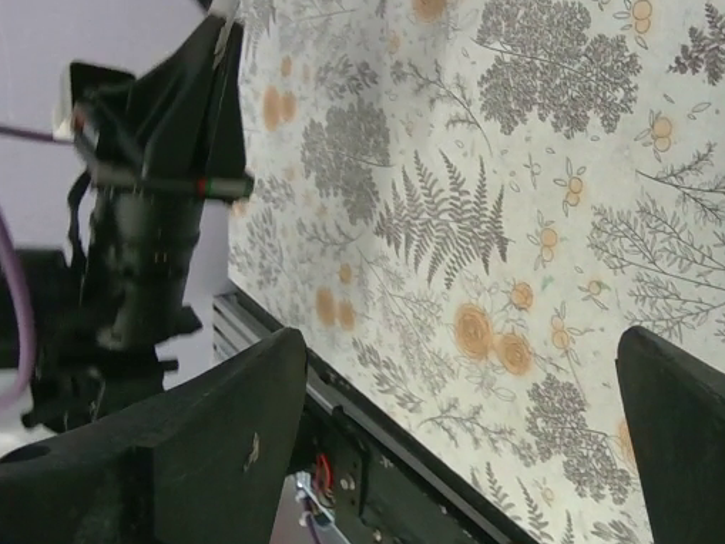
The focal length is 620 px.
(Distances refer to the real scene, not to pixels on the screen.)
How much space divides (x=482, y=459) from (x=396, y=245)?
0.175 meters

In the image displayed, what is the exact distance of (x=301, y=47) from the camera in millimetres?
594

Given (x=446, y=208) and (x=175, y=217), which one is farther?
(x=446, y=208)

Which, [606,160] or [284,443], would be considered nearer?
[284,443]

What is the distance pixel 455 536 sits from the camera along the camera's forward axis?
465 mm

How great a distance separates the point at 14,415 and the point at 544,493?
0.329 meters

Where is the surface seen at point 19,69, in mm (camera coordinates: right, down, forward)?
(-348, -210, 693)

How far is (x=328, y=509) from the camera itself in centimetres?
64.7

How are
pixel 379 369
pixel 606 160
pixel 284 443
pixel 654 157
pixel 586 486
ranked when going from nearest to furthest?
pixel 284 443, pixel 654 157, pixel 606 160, pixel 586 486, pixel 379 369

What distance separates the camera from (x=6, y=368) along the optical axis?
1.267ft

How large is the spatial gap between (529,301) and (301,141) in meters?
0.325

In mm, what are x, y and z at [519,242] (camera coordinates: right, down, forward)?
(98, -18, 375)

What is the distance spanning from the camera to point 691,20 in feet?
0.862

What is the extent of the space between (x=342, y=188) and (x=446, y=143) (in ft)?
0.494

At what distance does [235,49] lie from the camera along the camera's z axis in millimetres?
318

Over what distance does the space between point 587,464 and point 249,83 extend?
54.3 cm

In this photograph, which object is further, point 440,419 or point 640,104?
point 440,419

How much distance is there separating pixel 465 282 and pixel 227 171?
0.173m

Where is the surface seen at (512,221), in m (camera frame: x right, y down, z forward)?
(0.094, -0.032, 0.378)

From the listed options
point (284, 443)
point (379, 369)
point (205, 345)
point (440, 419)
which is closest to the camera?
point (284, 443)

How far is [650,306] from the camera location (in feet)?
0.978

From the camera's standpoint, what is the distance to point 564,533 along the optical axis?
0.367 m

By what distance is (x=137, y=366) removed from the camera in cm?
41.1
